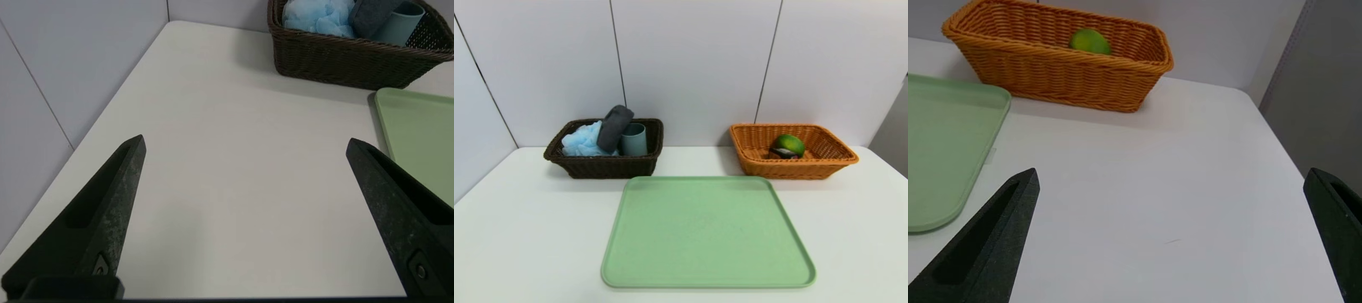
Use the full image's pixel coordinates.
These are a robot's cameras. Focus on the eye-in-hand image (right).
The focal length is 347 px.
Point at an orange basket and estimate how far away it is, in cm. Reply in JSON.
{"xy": [1062, 80], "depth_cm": 46.3}
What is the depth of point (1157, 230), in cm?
33.9
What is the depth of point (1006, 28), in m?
0.549
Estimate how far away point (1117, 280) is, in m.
0.287
